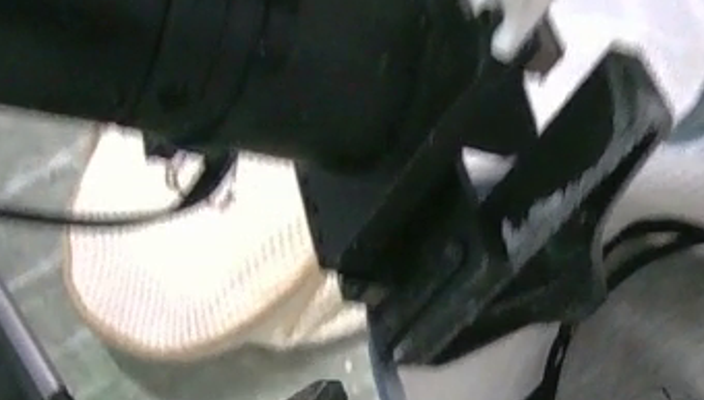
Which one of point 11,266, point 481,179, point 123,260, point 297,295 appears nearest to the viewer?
point 481,179

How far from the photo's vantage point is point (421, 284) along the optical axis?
8.83 inches

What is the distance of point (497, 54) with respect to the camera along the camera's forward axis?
186 mm

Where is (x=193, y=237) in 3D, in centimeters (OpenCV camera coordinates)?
(-6.8, 1.8, 42.1)

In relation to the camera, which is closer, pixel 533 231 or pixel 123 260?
pixel 533 231

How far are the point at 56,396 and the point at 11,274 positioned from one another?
8.3cm

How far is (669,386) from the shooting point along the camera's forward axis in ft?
0.99

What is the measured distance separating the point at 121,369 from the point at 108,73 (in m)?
0.31

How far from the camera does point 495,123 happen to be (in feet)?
0.65

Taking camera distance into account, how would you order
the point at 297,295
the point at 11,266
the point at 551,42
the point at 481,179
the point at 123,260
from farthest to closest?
the point at 11,266 > the point at 123,260 > the point at 297,295 > the point at 481,179 > the point at 551,42

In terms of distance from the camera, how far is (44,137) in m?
0.54

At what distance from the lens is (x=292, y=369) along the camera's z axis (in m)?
0.41

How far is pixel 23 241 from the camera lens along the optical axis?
0.52 metres

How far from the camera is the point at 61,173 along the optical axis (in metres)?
0.53

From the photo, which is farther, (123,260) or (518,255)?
(123,260)

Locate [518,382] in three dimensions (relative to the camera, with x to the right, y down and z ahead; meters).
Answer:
(0.060, 0.065, 0.315)

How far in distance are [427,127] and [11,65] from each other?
0.262 feet

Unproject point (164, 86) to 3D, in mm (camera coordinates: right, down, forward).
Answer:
(-34, -21, 184)

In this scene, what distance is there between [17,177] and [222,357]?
184mm

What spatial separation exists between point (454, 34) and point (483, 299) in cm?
6.1

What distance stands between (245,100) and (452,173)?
53mm

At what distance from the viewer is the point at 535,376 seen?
0.32 m

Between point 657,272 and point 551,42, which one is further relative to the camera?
point 657,272
